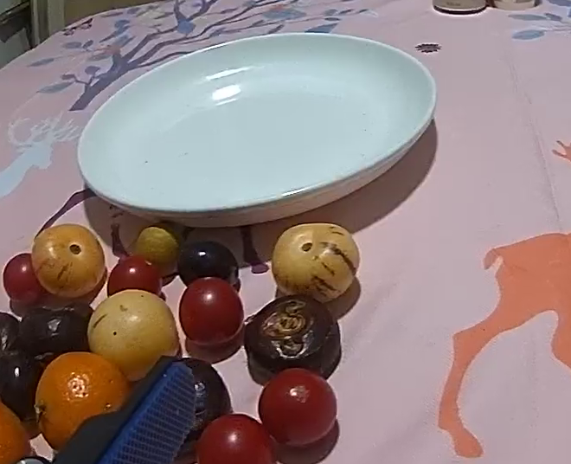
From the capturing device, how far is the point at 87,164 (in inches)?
13.38

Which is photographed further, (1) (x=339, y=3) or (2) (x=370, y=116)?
(1) (x=339, y=3)

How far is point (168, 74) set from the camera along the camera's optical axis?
17.66 inches

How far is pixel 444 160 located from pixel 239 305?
17.5 cm

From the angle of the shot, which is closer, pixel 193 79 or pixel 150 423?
pixel 150 423

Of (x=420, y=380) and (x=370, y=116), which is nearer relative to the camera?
(x=420, y=380)

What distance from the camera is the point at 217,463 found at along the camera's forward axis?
17.3 cm

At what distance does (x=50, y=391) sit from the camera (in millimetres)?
191

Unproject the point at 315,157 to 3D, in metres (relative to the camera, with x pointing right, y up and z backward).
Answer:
(0.019, 0.049, -0.350)

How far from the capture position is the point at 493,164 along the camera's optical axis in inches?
12.71

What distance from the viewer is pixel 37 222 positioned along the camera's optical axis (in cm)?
36.0

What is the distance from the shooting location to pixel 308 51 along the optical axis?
17.87 inches

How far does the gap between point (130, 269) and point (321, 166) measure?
5.57 inches

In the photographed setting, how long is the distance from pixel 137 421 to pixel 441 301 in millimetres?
180

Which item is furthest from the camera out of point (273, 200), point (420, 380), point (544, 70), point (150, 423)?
point (544, 70)

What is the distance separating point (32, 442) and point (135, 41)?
1.831 feet

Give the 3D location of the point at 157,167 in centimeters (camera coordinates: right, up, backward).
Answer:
(-9.2, 4.4, -37.1)

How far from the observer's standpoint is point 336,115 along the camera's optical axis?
39.0 centimetres

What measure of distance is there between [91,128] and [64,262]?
145 mm

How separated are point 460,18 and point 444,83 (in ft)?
0.618

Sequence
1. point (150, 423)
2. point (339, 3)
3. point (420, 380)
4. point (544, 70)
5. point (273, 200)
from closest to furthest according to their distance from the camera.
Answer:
point (150, 423) < point (420, 380) < point (273, 200) < point (544, 70) < point (339, 3)

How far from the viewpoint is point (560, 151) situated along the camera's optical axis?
31.8 centimetres

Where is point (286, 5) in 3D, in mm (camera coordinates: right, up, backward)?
(-8, 301, -673)
